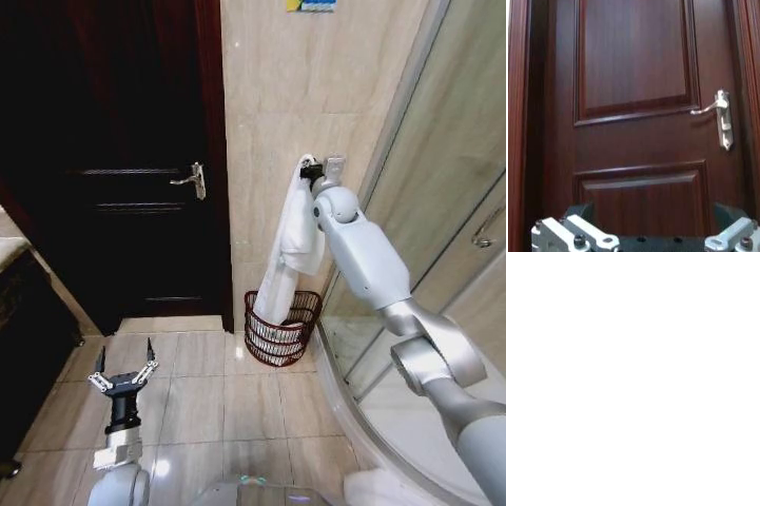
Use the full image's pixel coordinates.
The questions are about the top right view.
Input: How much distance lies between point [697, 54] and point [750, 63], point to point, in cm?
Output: 19.5 cm.
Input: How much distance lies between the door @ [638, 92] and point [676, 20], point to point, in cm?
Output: 24.0 cm.
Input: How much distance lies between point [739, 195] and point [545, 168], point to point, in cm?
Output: 66.1 cm.
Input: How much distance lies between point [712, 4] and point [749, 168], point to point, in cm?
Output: 44.6 cm.
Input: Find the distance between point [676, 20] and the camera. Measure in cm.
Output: 88.6 cm.
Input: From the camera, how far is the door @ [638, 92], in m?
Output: 0.877 m.
